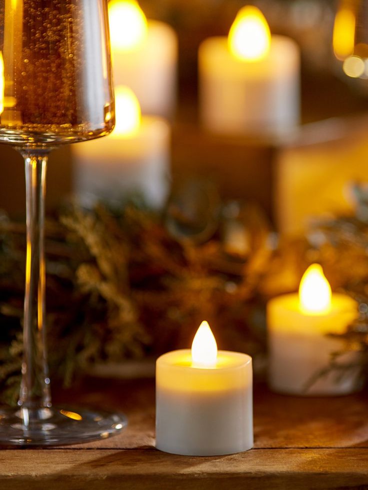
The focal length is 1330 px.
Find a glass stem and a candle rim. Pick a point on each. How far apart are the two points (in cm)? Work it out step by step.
Glass stem: at (34, 295), depth ≈ 52.2 cm
Candle rim: at (204, 368), depth ≈ 49.7 cm
Gap in the image plane ≈ 7.2 cm
Depth gap = 52.2 - 49.7 = 2.5 cm
Straight-line distance = √(gap in the image plane² + depth gap²) = √(7.2² + 2.5²) = 7.6 cm
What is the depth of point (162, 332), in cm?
61.7
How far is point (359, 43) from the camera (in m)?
0.757
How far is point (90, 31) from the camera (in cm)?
49.3
